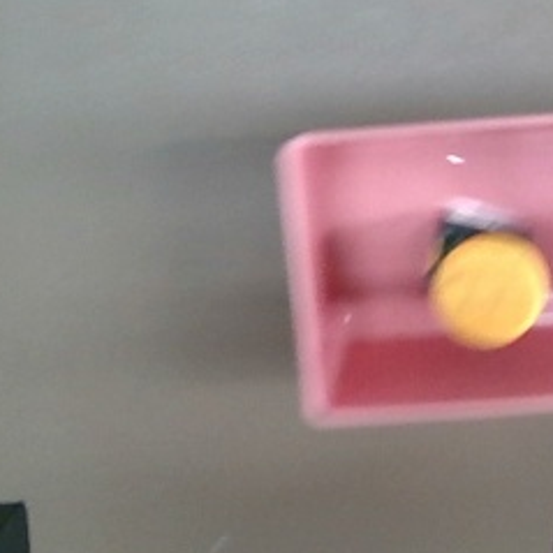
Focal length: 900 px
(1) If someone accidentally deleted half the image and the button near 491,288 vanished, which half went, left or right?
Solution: right
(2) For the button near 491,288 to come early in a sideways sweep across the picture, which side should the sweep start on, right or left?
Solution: right
